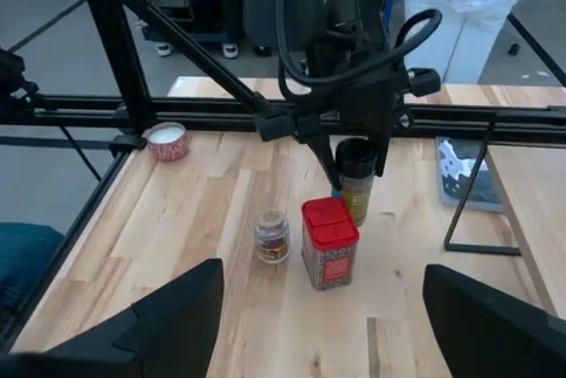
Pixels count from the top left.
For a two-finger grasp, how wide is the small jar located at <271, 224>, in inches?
1.5 in, roughly.

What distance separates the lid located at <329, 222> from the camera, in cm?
Depth: 38.5 cm.

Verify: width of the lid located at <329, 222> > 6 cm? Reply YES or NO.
NO

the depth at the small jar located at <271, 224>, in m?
The small jar located at <271, 224> sits about 0.415 m away.

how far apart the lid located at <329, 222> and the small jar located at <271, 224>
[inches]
Roughly 2.6 in.

